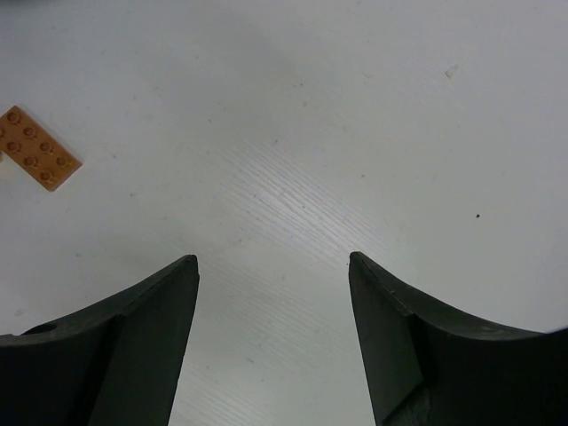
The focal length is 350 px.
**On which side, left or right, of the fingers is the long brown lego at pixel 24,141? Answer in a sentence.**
Measured against the claw, the long brown lego at pixel 24,141 lies left.

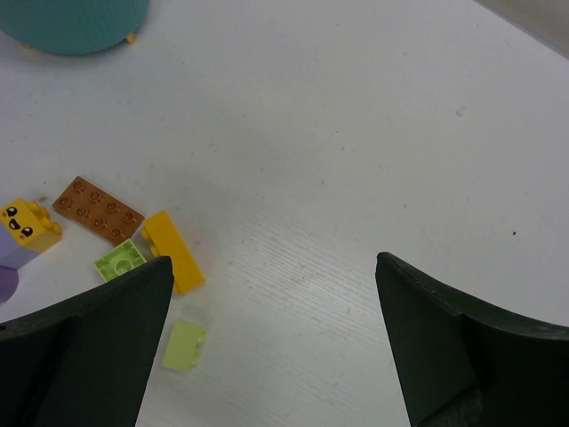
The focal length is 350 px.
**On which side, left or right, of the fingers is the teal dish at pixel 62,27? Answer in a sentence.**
Measured against the claw, the teal dish at pixel 62,27 lies left.

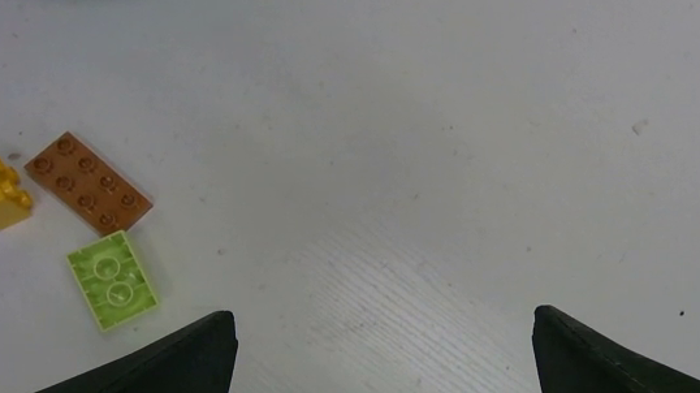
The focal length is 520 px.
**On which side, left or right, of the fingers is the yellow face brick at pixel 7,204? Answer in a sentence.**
Measured against the claw, the yellow face brick at pixel 7,204 lies left.

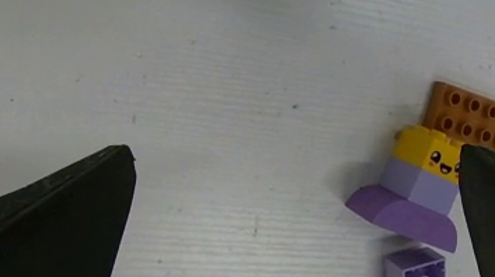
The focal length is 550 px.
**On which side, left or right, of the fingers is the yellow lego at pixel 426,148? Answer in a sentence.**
Measured against the claw, the yellow lego at pixel 426,148 lies right.

